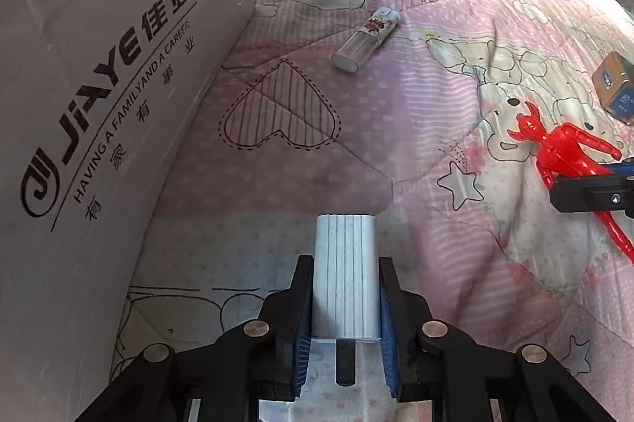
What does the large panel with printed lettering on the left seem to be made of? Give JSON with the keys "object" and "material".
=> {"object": "large panel with printed lettering", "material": "cardboard"}
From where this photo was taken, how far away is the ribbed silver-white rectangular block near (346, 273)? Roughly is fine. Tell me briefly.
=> 10 cm from the camera.
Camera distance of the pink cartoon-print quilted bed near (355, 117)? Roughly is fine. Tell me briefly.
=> Around 18 cm.
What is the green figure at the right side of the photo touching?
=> The figure is red, not green; it's at a black gripper-like part.
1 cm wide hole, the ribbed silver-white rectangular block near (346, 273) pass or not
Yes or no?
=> No
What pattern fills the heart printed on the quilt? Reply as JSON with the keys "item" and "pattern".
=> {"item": "heart on the quilt", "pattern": "stripes"}
